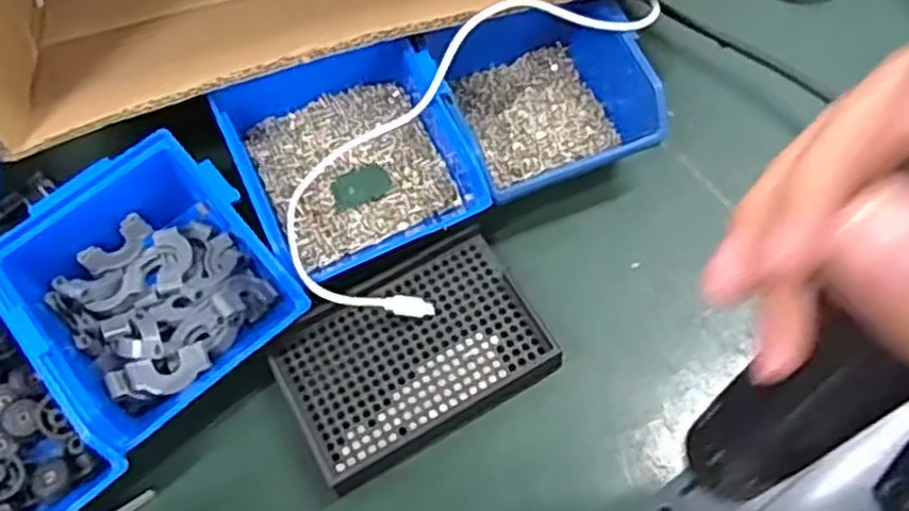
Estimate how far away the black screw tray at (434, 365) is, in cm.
42.0
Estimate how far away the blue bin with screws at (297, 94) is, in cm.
44.6
